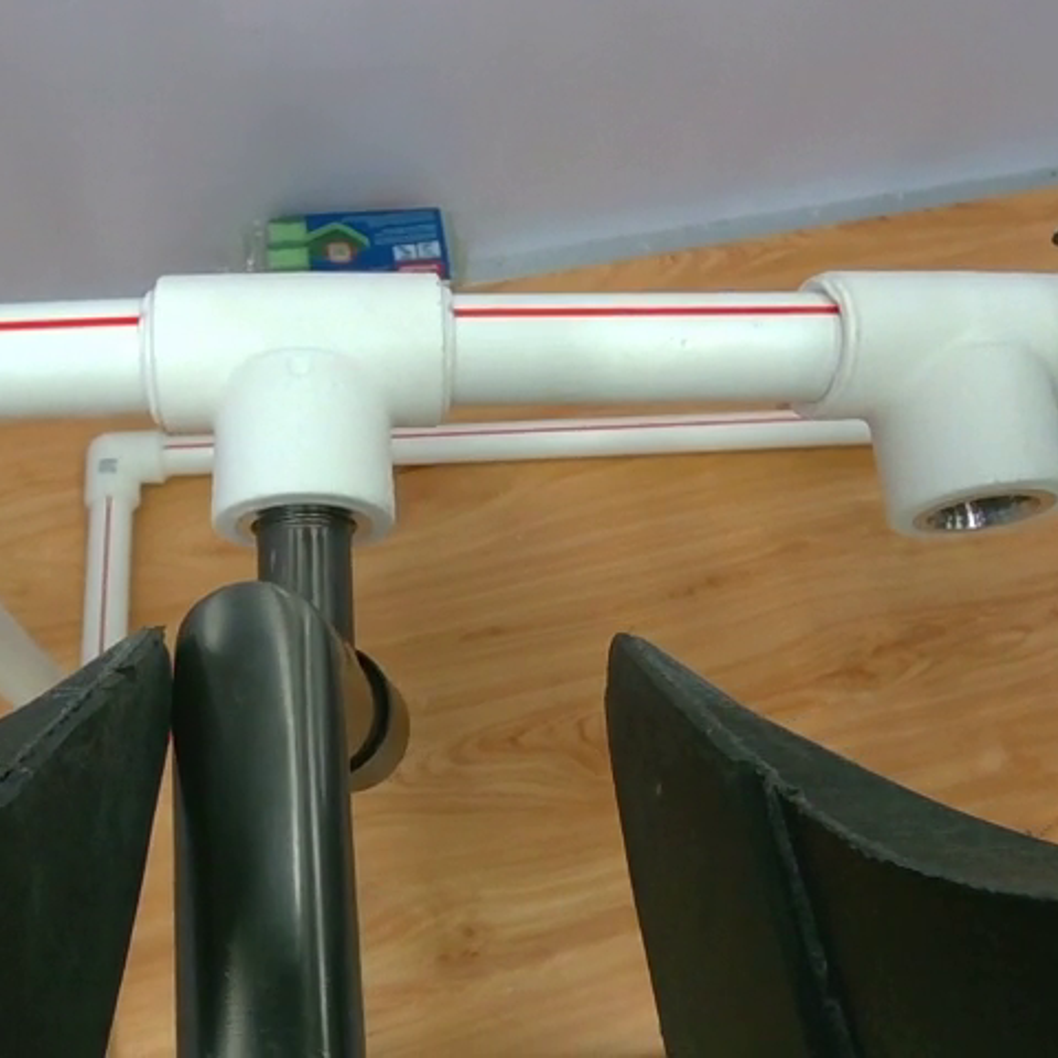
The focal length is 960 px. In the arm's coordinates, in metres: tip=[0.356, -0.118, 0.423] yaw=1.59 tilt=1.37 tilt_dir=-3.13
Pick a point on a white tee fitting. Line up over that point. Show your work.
White tee fitting: at (977, 351)
Where the gripper would land: (387, 717)
Error right in the picture ≈ 0.125 m
Error up in the picture ≈ 0.077 m
Picture right, in the arm's axes = (cos(yaw), sin(yaw)) = (cos(1.59), sin(1.59)) = (-0.019, 1.000)
Picture up, in the arm's axes = (-sin(yaw), cos(yaw)) = (-1.000, -0.019)
Move = error right × picture right + error up × picture up = 0.125 × (-0.019, 1.000) + 0.077 × (-1.000, -0.019) = (-0.079, 0.124) m
New position = tip + move = (0.356, -0.118) + (-0.079, 0.124) = (0.277, 0.006) m
Length of the move = √((-0.079)² + 0.124²) = 0.147 m
Lined up to begin with (within 0.02 m)? 0.147 ≥ 0.02, so no
